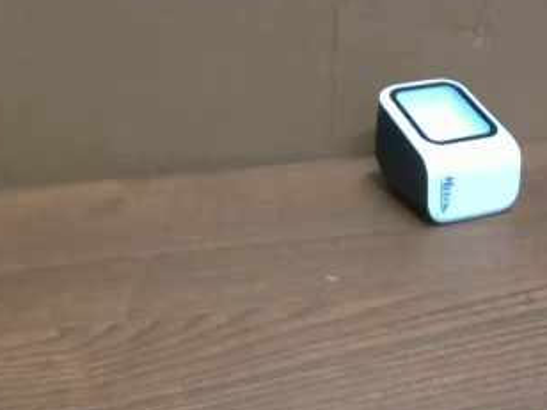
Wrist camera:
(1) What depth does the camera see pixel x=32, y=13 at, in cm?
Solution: 55.6 cm from the camera.
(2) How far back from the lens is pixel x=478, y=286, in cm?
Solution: About 42.6 cm from the camera.
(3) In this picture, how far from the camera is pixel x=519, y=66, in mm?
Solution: Somewhere near 642 mm.
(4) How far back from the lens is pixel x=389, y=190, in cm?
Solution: Estimated at 57.3 cm.
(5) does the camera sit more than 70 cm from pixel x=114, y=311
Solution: No
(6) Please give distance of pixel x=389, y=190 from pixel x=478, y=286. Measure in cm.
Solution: Looks like 16.8 cm.
